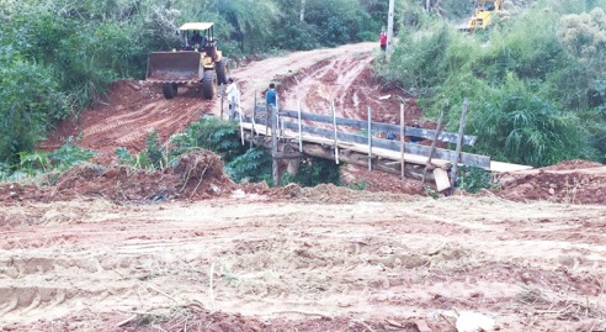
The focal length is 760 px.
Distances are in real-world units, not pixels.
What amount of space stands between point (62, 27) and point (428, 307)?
1679cm

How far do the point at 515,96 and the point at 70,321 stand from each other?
540 inches

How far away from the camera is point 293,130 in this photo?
51.3 feet

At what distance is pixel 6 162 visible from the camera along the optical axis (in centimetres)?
1585

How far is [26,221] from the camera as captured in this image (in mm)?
9097

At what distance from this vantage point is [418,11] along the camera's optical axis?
1410 inches

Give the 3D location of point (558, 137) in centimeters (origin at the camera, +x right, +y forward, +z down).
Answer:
(559, 1723, -62)

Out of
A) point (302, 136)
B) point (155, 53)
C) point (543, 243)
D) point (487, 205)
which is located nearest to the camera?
point (543, 243)

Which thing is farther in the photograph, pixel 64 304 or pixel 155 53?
pixel 155 53

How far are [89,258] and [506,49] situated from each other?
18.0 metres

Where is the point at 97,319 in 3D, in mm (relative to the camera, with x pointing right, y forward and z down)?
(-1604, 5868, 1196)

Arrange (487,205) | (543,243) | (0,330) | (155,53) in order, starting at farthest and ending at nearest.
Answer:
(155,53) > (487,205) > (543,243) > (0,330)

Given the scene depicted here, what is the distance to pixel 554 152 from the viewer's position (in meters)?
16.9

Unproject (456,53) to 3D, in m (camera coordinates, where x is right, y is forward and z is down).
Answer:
(4.70, 23.98, -3.44)

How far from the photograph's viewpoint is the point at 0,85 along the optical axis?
1628 cm

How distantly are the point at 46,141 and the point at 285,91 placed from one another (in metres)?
8.11

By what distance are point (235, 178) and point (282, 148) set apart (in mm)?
1192

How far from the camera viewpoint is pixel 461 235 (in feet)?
29.3

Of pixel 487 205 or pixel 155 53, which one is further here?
pixel 155 53

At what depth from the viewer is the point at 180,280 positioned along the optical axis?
685 cm

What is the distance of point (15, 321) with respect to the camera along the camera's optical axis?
5.92 meters

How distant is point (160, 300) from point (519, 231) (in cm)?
470
